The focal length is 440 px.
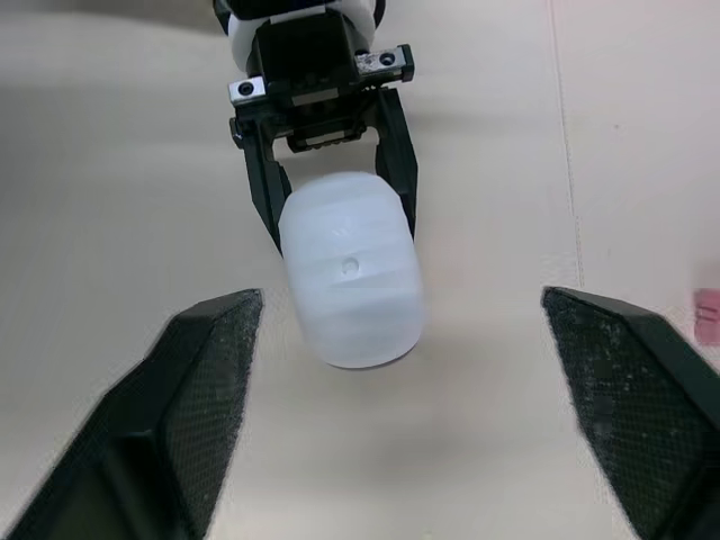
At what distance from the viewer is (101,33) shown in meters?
0.228

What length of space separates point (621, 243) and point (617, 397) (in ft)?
0.652

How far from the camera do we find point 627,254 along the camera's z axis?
0.240 meters

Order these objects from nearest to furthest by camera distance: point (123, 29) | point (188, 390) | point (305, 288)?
1. point (188, 390)
2. point (305, 288)
3. point (123, 29)

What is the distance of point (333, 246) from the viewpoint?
0.429ft

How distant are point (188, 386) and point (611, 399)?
6.9cm

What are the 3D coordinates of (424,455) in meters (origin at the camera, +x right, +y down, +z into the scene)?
(0.028, 0.081, 0.192)

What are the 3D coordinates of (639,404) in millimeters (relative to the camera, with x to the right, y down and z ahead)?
(44, 21, 68)

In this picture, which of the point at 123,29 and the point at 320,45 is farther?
the point at 123,29

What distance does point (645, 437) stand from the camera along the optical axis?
0.067 m

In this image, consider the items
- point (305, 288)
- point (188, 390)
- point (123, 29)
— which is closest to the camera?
point (188, 390)

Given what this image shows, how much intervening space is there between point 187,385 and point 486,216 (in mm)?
198

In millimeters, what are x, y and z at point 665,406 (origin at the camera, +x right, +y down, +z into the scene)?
(44, 20, 63)

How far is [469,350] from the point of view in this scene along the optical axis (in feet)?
0.672

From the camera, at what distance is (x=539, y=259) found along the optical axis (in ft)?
0.758

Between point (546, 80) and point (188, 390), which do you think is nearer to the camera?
point (188, 390)

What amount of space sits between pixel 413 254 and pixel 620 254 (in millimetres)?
161

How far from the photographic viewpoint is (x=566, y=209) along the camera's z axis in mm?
241

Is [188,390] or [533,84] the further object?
[533,84]

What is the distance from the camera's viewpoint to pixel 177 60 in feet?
0.752

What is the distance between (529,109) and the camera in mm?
253
